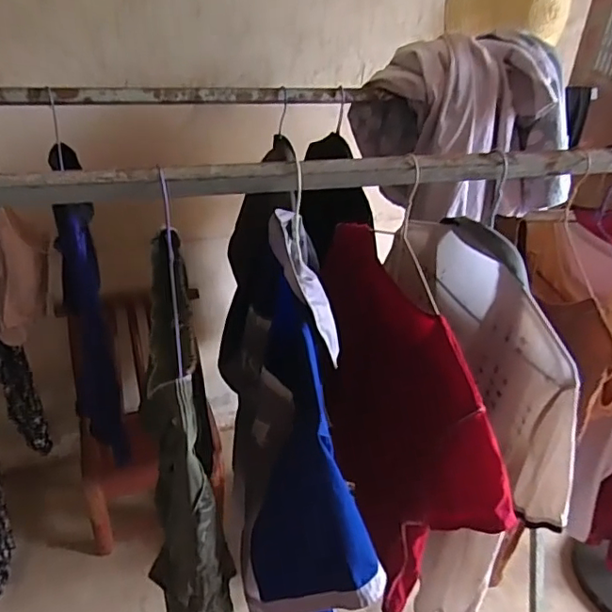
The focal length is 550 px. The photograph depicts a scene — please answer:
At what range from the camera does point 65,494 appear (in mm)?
1762

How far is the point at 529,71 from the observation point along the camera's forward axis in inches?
43.35

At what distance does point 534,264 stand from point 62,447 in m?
1.524

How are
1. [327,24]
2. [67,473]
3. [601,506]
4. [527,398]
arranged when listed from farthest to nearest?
[67,473], [327,24], [601,506], [527,398]

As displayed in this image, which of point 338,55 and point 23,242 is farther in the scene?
point 338,55

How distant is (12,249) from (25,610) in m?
1.031

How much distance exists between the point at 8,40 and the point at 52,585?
55.53 inches

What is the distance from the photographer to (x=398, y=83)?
1190 millimetres

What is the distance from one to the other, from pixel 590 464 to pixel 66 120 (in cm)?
120.9

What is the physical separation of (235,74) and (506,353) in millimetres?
1155

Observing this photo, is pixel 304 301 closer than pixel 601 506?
Yes

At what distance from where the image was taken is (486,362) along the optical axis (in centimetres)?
77.6

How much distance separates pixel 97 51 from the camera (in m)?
1.328

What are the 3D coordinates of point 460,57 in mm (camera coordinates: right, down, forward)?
(313, -501, 1107)

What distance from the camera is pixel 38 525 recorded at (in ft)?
5.661

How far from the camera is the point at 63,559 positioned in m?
1.654

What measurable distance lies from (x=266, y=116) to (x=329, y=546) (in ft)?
3.349

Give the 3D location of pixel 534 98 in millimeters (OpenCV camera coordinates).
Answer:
(460, -419, 1105)

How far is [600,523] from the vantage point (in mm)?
968

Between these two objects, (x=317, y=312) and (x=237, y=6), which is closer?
(x=317, y=312)

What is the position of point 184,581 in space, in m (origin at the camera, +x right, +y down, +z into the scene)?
(-0.135, 0.305, 0.608)

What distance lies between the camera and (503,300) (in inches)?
28.61

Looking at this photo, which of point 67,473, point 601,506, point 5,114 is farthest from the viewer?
point 67,473
